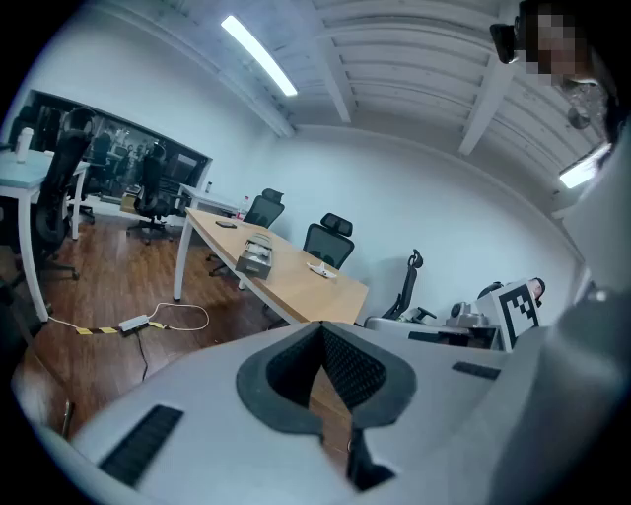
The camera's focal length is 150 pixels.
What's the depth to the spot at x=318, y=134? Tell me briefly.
It's about 2.23 m away.
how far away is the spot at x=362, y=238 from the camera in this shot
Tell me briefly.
1.88 m.
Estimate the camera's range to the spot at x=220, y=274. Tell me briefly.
1.63 m.
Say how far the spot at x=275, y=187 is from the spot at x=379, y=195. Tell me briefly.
Roughly 1.76 m in a straight line.
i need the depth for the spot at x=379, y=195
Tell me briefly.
Close to 1.81 m.
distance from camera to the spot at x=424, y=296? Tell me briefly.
Maybe 1.53 m.
